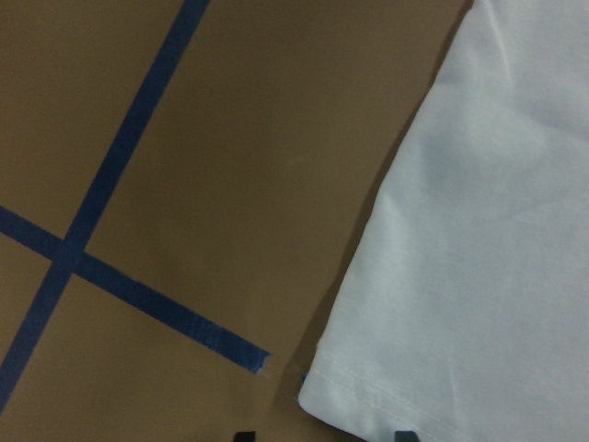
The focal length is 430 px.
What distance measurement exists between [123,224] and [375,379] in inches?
4.71

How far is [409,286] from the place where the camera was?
167 millimetres

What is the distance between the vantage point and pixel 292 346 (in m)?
0.170

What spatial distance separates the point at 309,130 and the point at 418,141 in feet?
0.141

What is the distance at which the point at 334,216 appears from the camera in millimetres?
171

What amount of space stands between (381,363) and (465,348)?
0.032 m

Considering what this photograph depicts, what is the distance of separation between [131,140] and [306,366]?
0.117m

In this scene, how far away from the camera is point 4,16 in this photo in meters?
0.186

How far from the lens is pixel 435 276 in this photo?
167mm

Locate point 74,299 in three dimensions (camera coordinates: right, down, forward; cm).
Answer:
(-9.3, 3.2, 17.9)

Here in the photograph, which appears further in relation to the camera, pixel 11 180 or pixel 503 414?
pixel 11 180

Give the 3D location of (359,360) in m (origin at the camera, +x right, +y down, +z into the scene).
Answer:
(0.025, 0.054, 0.167)

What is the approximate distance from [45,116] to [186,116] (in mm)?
62

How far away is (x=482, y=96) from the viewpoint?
16.7 centimetres

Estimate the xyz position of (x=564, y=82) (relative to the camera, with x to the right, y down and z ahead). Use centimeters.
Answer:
(10.4, -5.5, 16.5)

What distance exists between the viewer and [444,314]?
0.166 metres

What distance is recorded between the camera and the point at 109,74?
0.593 feet

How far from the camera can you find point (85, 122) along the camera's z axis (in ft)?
0.594
